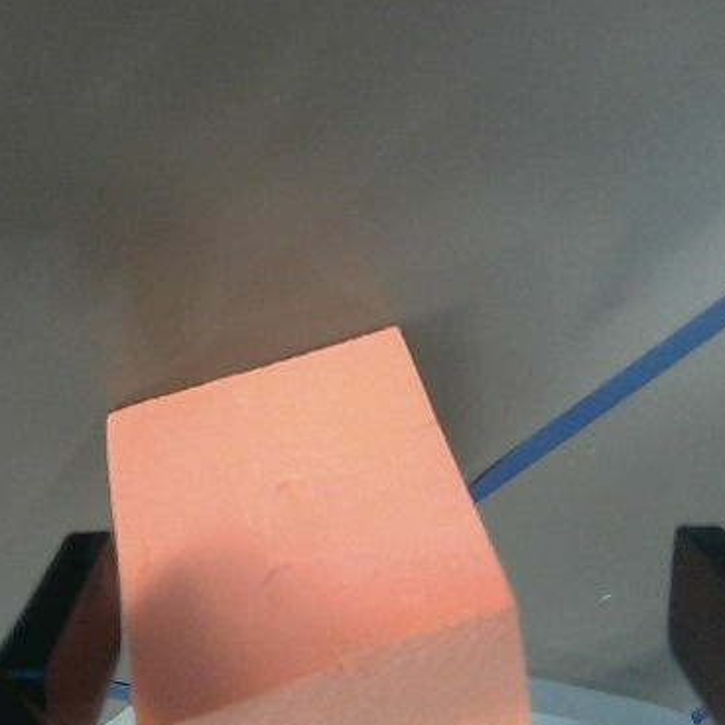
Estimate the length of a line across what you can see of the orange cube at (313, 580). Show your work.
Real span ≈ 5.9 cm
Opposite edges: (131, 636), (484, 529)
Span in pixels = √((484 - 131)² + (636 - 529)²) = 369 px
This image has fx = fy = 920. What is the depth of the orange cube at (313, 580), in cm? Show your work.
Distance from the camera = focal length · real span / span in pixels = 920 · 5.9 / 369 = 14.7 cm
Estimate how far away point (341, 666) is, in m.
0.14
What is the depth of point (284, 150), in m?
0.15
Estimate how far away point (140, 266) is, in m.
0.16
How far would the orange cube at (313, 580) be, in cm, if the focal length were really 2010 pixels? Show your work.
Distance from the camera = focal length · real span / span in pixels = 2010 · 5.9 / 369 = 32.1 cm
